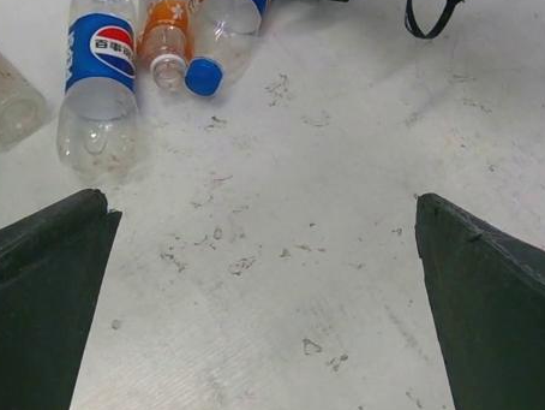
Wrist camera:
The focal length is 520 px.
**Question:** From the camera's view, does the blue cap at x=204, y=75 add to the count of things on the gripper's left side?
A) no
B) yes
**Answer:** B)

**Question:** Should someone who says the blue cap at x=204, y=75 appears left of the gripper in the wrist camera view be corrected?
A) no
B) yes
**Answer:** A)

